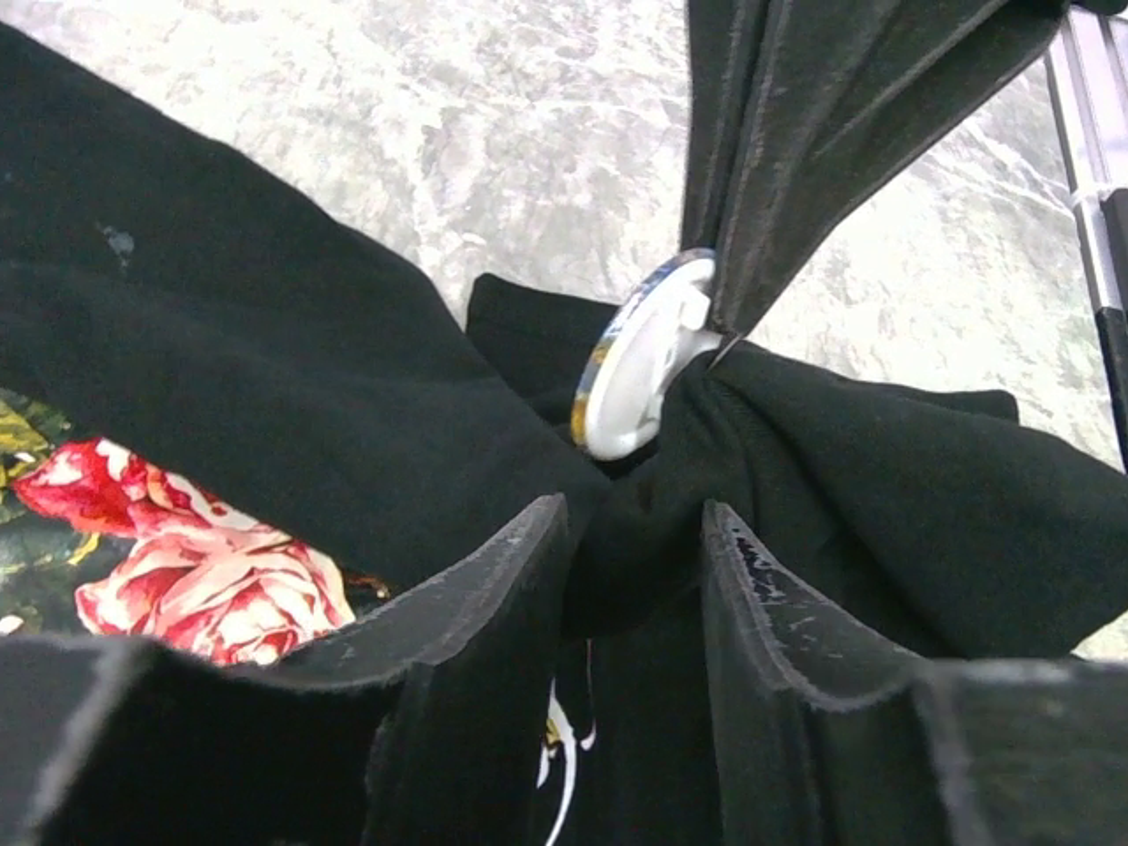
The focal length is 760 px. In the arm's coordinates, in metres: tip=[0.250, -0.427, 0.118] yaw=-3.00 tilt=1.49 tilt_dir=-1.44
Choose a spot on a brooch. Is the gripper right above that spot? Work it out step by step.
Brooch: at (638, 363)
Spot straight below the gripper: (596, 666)
Offset right in the picture ≈ -0.003 m
Offset up in the picture ≈ 0.013 m
Picture right, in the arm's axes = (cos(yaw), sin(yaw)) = (cos(-3.00), sin(-3.00)) = (-0.990, -0.141)
Picture up, in the arm's axes = (-sin(yaw), cos(yaw)) = (0.141, -0.990)
Move = offset right × picture right + offset up × picture up = -0.003 × (-0.990, -0.141) + 0.013 × (0.141, -0.990) = (0.005, -0.012) m
Target = tip + move = (0.250, -0.427) + (0.005, -0.012) = (0.255, -0.439) m
Length of the move = √(0.005² + (-0.012)²) = 0.013 m
Lined up (within 0.02 m)? 0.013 < 0.02, so yes
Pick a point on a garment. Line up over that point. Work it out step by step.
Garment: at (185, 335)
Spot straight below the gripper: (596, 666)
Offset right in the picture ≈ -0.120 m
Offset up in the picture ≈ 0.067 m
Picture right, in the arm's axes = (cos(yaw), sin(yaw)) = (cos(-3.00), sin(-3.00)) = (-0.990, -0.141)
Picture up, in the arm's axes = (-sin(yaw), cos(yaw)) = (0.141, -0.990)
Move = offset right × picture right + offset up × picture up = -0.120 × (-0.990, -0.141) + 0.067 × (0.141, -0.990) = (0.128, -0.049) m
Target = tip + move = (0.250, -0.427) + (0.128, -0.049) = (0.378, -0.476) m
Length of the move = √(0.128² + (-0.049)²) = 0.137 m
Lined up already (within 0.02 m)? 0.137 ≥ 0.02, so no
